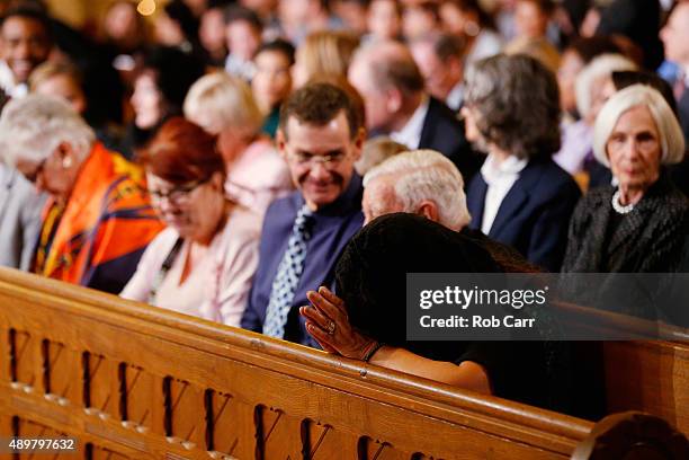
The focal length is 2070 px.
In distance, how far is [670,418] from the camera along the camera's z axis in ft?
16.3

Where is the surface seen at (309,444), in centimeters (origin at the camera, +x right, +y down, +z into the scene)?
(-8, 51, 496)

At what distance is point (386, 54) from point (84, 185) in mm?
1838

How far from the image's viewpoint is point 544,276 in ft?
15.5

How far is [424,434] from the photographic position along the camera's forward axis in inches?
174

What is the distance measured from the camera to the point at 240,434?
529 cm

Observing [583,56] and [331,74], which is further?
[583,56]

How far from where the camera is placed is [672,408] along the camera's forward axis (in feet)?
16.2

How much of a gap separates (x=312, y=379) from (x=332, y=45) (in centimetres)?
611

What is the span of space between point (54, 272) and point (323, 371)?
347 centimetres

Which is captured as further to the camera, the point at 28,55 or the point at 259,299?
the point at 28,55

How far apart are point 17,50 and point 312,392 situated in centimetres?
855

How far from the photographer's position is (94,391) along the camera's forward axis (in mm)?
6187

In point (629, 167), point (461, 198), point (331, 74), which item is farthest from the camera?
point (331, 74)

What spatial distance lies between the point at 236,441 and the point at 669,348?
1.15m

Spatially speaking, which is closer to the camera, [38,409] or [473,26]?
[38,409]

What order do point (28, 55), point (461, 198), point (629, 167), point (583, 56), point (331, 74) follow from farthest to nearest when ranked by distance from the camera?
point (28, 55)
point (583, 56)
point (331, 74)
point (629, 167)
point (461, 198)

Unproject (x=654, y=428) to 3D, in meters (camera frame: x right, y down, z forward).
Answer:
(0.57, 0.36, 3.79)

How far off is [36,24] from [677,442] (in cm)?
993

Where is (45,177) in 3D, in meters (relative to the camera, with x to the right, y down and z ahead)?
(-1.18, -0.21, 8.15)

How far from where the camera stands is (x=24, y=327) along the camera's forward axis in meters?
6.62

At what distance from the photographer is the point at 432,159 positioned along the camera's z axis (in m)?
5.44

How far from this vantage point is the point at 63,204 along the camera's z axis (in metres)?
8.34
